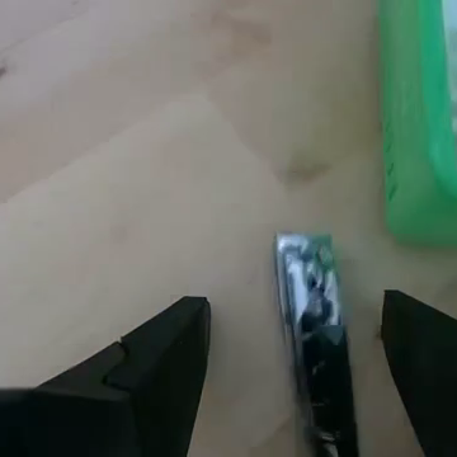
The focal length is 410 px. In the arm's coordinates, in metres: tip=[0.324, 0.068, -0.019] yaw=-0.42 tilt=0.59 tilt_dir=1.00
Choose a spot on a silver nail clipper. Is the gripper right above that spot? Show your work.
Silver nail clipper: pixel (306, 262)
Spot straight below the gripper: (292, 304)
Error right in the image ≈ 0.002 m
Error up in the image ≈ 0.010 m
Image right, in the arm's axes = (cos(yaw), sin(yaw)) = (cos(-0.42), sin(-0.42)) = (0.913, -0.408)
Image up, in the arm's axes = (-sin(yaw), cos(yaw)) = (0.408, 0.913)
Move = error right × image right + error up × image up = 0.002 × (0.913, -0.408) + 0.010 × (0.408, 0.913) = (0.006, 0.008) m
New position = tip + move = (0.324, 0.068) + (0.006, 0.008) = (0.330, 0.076) m
Distance to move = √(0.006² + 0.008²) = 0.010 m
Lined up (within 0.02 m)? 0.010 < 0.02, so yes
